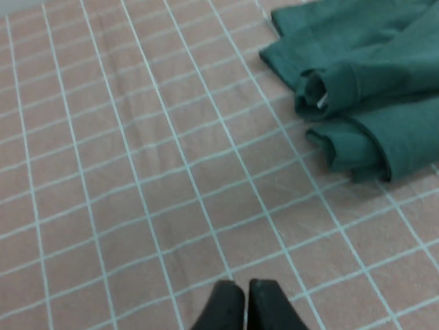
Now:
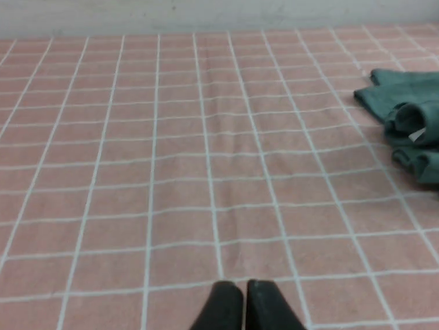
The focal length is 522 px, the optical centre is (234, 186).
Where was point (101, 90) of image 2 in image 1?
[9, 115]
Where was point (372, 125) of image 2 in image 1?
[283, 95]
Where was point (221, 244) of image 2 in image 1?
[176, 295]
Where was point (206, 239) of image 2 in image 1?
[161, 293]
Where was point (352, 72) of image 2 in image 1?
[253, 17]
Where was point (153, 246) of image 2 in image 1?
[117, 316]
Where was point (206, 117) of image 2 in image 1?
[123, 127]
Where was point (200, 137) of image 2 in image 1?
[125, 160]
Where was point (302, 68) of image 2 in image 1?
[202, 21]
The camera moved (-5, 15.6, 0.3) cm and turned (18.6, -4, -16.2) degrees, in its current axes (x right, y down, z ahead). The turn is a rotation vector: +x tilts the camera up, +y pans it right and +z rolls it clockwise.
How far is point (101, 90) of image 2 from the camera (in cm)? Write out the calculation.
In image 1: (9, 115)
Lens distortion: small
Without the rotation = (9, 115) rotated by (-18.6, 4, 16.2) degrees = (57, 230)
Disparity in y = 230 − 90 = 140 px
Pixels from centre = 230 − 186 = 44 px
Depth = (focal length × move down − pixels from centre × move ahead) / disparity = (522 × 15.6 − 44 × 0.3) / 140 = (8143.2 − 13.2) / 140 = 8130 / 140 = 58.1 cm
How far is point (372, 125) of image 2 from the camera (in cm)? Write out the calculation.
In image 1: (283, 95)
Lens distortion: small
Without the rotation = (283, 95) rotated by (-18.6, 4, 16.2) degrees = (320, 287)
Disparity in y = 287 − 125 = 162 px
Pixels from centre = 287 − 186 = 101 px
Depth = (focal length × move down − pixels from centre × move ahead) / disparity = (522 × 15.6 − 101 × 0.3) / 162 = (8143.2 − 30.3) / 162 = 8112.9 / 162 = 50.1 cm
